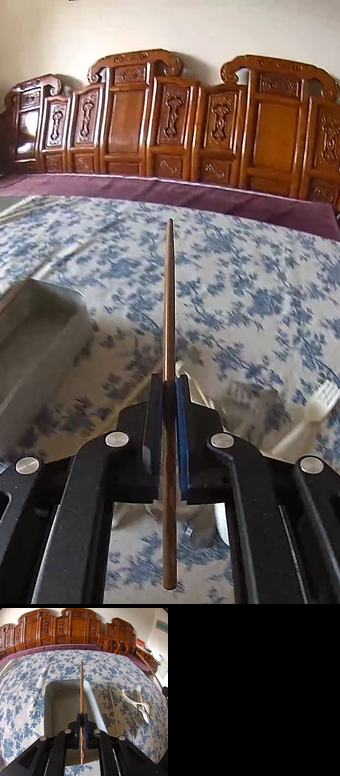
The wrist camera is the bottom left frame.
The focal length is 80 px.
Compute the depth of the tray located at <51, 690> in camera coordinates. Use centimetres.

about 22.4 centimetres

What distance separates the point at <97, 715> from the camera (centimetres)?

about 18.2 centimetres

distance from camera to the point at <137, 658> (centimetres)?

about 117.8 centimetres

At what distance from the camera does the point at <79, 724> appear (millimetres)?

about 89 millimetres

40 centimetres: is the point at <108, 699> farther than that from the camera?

no

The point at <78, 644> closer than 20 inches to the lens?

no

